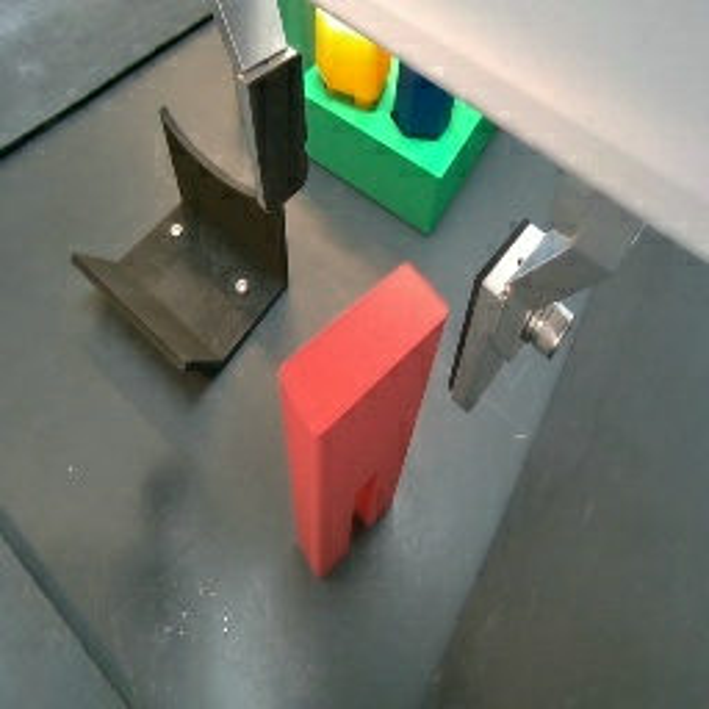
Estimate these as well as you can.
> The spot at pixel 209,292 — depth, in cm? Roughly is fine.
Its depth is about 34 centimeters.
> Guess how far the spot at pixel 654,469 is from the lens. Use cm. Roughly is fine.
I'd estimate 23 centimeters.
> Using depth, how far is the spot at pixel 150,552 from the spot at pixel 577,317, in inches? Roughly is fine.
Estimated: 14 inches.
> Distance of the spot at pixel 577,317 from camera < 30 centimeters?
no
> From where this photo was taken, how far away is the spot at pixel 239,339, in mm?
Roughly 327 millimeters.
